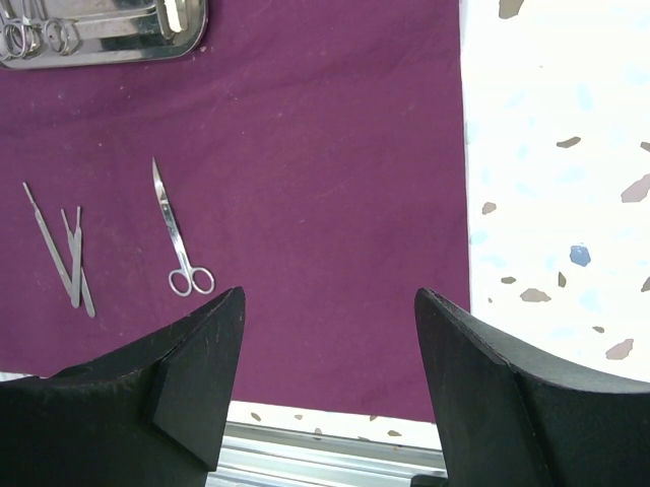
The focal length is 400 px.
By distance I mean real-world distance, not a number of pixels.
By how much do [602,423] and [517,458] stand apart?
25 mm

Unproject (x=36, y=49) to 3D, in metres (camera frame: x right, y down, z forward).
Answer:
(-0.265, -0.179, 0.353)

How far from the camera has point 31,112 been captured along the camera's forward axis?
383 mm

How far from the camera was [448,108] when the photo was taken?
272 millimetres

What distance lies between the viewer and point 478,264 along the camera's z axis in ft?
0.984

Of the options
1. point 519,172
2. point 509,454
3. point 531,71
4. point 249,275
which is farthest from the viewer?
point 249,275

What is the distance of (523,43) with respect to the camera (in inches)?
9.74

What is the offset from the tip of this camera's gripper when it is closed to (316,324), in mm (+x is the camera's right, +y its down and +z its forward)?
(-14, 49, 210)

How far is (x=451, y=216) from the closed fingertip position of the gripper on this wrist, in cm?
17.5

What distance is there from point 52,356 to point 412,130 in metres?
0.511

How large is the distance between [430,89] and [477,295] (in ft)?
0.512

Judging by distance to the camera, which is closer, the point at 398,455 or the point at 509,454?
the point at 509,454

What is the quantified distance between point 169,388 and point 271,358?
318 mm

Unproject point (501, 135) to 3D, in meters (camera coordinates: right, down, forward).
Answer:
(0.113, -0.077, 0.268)

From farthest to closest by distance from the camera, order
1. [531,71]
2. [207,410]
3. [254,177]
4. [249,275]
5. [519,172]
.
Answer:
1. [249,275]
2. [254,177]
3. [519,172]
4. [531,71]
5. [207,410]

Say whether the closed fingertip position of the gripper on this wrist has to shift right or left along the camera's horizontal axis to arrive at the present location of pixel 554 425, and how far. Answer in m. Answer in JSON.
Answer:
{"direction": "right", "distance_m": 0.033}

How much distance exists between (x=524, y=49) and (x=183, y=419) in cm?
27.6

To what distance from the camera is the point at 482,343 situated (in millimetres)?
91

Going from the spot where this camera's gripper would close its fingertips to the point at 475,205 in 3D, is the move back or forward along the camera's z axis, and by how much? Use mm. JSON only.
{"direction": "forward", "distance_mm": 138}

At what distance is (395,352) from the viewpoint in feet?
1.131

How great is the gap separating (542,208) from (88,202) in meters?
0.410

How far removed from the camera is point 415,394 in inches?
13.84

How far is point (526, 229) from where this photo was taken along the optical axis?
0.282m

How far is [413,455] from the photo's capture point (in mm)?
374

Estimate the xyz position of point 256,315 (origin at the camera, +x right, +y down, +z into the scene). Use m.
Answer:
(-0.072, 0.062, 0.377)

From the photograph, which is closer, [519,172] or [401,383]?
[519,172]
